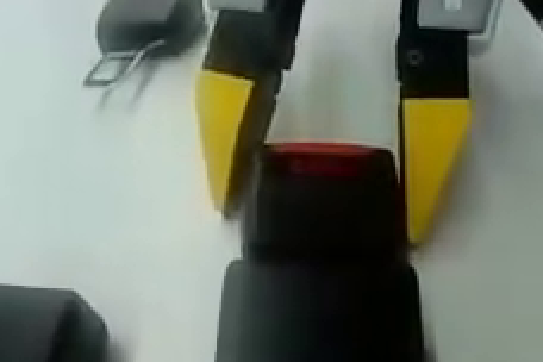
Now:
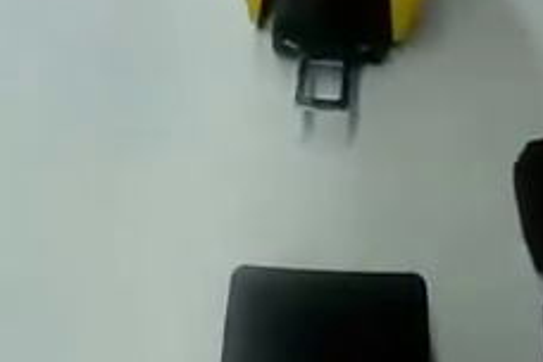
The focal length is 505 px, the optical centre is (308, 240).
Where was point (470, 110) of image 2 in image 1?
hidden
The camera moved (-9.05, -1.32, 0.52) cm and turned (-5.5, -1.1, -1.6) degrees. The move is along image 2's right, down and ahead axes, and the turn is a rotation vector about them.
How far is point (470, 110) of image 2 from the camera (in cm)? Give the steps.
Match in image 1: hidden, so can't triangulate
Estimated depth ≈ 19.9 cm
